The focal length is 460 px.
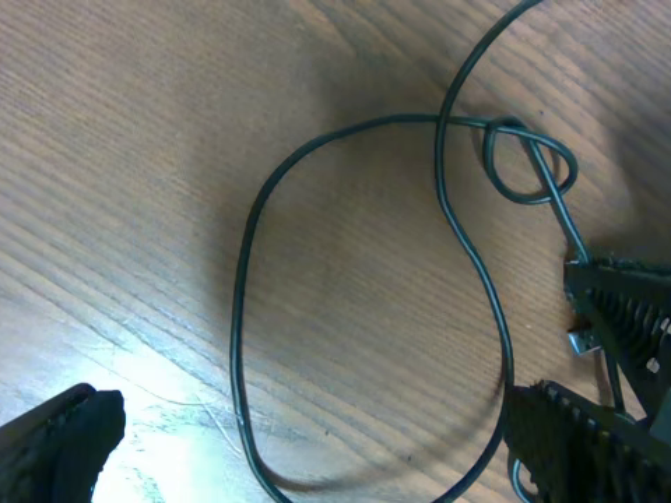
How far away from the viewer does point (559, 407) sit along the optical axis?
0.275 feet

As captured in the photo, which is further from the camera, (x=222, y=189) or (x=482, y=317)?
(x=482, y=317)

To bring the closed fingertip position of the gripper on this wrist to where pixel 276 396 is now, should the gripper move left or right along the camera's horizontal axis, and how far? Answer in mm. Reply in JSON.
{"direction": "left", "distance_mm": 23}

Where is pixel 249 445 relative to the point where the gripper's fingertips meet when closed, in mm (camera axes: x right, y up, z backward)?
(-35, -55, -112)

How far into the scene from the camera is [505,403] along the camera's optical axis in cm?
23.3

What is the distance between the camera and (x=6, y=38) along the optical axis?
0.646 ft

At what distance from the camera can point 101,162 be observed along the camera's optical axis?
0.202m

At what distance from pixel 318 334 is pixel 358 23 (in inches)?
6.27

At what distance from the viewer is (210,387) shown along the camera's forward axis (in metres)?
0.206

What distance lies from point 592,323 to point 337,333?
5.55 inches

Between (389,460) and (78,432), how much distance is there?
171mm

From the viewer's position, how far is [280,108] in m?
0.221

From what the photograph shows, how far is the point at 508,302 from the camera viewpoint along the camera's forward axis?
0.240 meters

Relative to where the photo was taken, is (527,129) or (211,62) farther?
(527,129)

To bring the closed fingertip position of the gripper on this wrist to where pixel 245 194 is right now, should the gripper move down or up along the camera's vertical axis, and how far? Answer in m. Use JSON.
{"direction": "up", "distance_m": 0.061}

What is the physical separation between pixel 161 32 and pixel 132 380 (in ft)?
0.536

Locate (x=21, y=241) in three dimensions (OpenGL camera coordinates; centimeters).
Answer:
(-13.9, 0.5, -19.3)

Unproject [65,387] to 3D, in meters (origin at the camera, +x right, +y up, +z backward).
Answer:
(-0.119, -0.060, -0.193)

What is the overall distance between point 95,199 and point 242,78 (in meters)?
0.089

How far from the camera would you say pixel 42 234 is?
0.641 ft

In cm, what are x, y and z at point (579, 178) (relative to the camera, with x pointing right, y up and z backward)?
(13.4, 4.0, -25.4)

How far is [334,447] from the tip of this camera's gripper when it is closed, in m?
0.135

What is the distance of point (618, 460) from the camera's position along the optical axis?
68mm

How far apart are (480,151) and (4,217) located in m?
0.231
